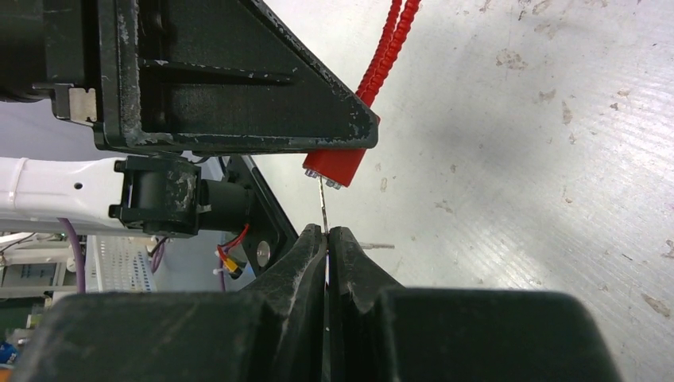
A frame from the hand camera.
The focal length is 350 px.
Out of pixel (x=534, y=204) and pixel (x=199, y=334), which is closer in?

Pixel (x=199, y=334).

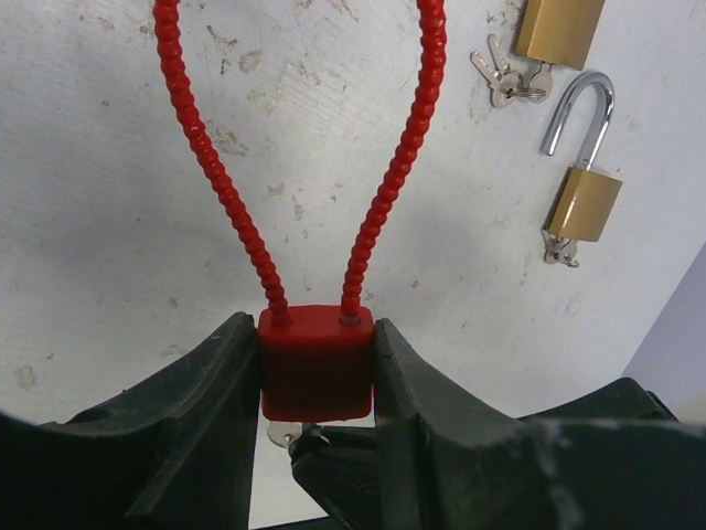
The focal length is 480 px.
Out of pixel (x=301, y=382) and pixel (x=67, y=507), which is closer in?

Pixel (x=67, y=507).

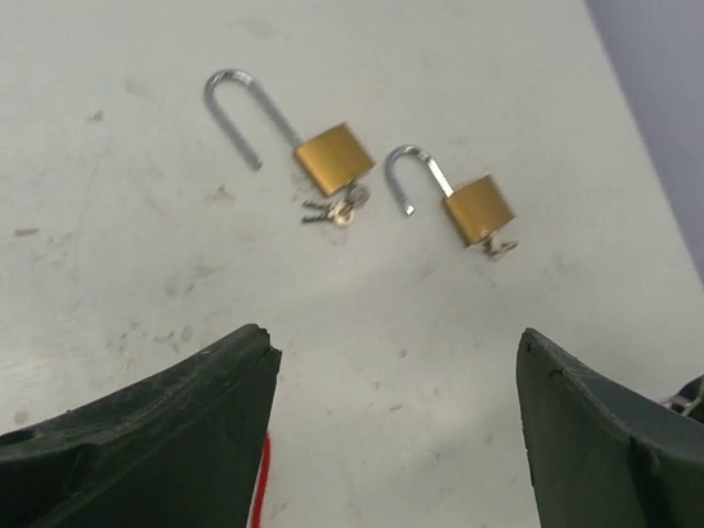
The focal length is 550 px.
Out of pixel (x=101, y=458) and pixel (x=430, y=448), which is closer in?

Pixel (x=101, y=458).

